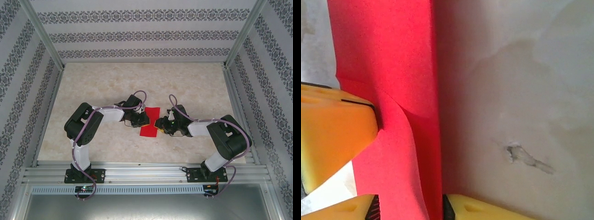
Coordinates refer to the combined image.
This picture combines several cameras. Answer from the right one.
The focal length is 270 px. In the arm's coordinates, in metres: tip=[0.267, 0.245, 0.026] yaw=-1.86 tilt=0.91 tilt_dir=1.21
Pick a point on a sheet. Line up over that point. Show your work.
Sheet: at (385, 26)
Spot straight below the gripper: (433, 194)
Gap right in the picture ≈ -0.030 m
Gap up in the picture ≈ 0.057 m
Picture right, in the arm's axes = (cos(yaw), sin(yaw)) = (cos(-1.86), sin(-1.86)) = (-0.285, -0.958)
Picture up, in the arm's axes = (-sin(yaw), cos(yaw)) = (0.958, -0.285)
Move = gap right × picture right + gap up × picture up = -0.030 × (-0.285, -0.958) + 0.057 × (0.958, -0.285) = (0.063, 0.012) m
Goal = tip + move = (0.267, 0.245) + (0.063, 0.012) = (0.330, 0.257) m
Distance to move = √(0.063² + 0.012²) = 0.064 m
Lined up before the move (within 0.02 m)? 0.064 ≥ 0.02, so no
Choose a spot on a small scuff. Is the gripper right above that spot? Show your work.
Small scuff: at (524, 157)
Spot straight below the gripper: (433, 194)
Gap right in the picture ≈ 0.027 m
Gap up in the picture ≈ 0.028 m
Picture right, in the arm's axes = (cos(yaw), sin(yaw)) = (cos(-1.86), sin(-1.86)) = (-0.285, -0.958)
Picture up, in the arm's axes = (-sin(yaw), cos(yaw)) = (0.958, -0.285)
Move = gap right × picture right + gap up × picture up = 0.027 × (-0.285, -0.958) + 0.028 × (0.958, -0.285) = (0.019, -0.034) m
Goal = tip + move = (0.267, 0.245) + (0.019, -0.034) = (0.286, 0.211) m
Distance to move = √(0.019² + (-0.034)²) = 0.039 m
Lined up (within 0.02 m)? 0.039 ≥ 0.02, so no
